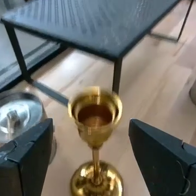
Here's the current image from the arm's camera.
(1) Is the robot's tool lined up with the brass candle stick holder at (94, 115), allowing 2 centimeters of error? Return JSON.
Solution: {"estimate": true}
